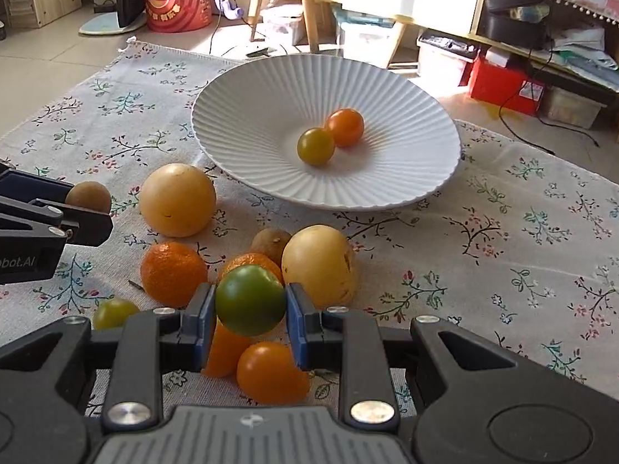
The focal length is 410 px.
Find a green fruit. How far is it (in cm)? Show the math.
Location: (251, 299)
Endpoints: (224, 276), (275, 326)
Span in pixels = √((275 - 224)² + (326 - 276)²) = 71 px
Actual span ≈ 2.4 cm
Depth = focal length × actual span / span in pixels = 410 × 2.4 / 71 = 13.9 cm
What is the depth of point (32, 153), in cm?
32.5
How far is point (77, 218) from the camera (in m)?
0.177
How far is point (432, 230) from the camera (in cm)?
26.7
